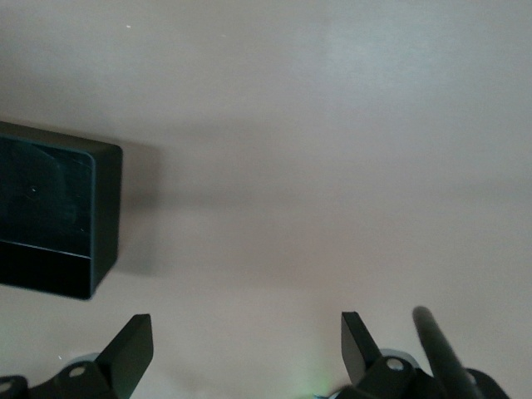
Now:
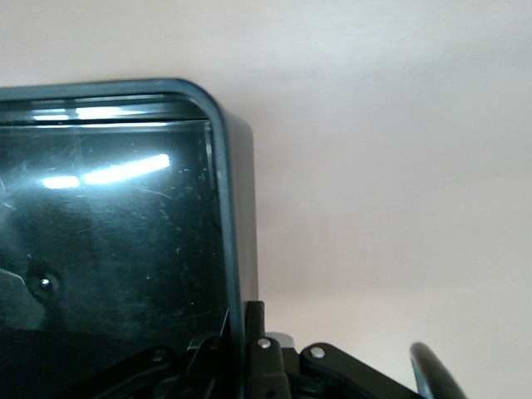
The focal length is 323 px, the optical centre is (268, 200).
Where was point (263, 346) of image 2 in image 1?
on the gripper
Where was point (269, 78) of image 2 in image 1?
[383, 51]
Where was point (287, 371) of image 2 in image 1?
on the gripper
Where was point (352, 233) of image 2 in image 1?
[413, 171]
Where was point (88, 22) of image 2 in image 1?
out of view
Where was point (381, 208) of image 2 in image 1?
[438, 155]
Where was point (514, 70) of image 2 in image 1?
out of view
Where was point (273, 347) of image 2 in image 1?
on the gripper
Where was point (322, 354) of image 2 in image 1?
on the gripper
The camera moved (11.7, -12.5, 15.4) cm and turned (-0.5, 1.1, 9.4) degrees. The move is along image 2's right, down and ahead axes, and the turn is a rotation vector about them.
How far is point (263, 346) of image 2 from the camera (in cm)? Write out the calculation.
In image 1: it moves with the camera, so can't triangulate
Depth ≈ 11.6 cm
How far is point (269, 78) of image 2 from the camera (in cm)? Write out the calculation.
In image 1: (383, 51)
Lens distortion: small
Corrected for the turn = (383, 51) rotated by (0.5, -1.1, -9.4) degrees = (351, 32)
Shift in x = 351 - 269 = 82 px
Pixels from centre = 351 - 268 = 83 px
Depth = (focal length * move right - pixels from centre * move ahead) / shift = (323 * 11.7 - 83 * 15.4) / 82 = (3779.1 - 1278.2) / 82 = 2500.9 / 82 = 30.5 cm
